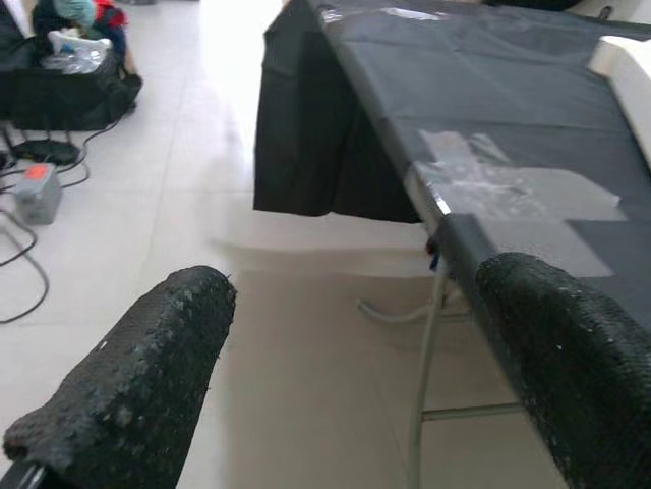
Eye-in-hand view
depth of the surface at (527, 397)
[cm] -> 10 centimetres
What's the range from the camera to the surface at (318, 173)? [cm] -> 92 centimetres
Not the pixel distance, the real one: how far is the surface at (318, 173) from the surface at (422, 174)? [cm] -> 67 centimetres
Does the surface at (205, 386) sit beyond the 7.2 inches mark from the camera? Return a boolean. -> false
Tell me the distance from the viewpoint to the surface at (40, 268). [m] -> 1.03 metres
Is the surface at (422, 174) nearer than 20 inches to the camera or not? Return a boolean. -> true
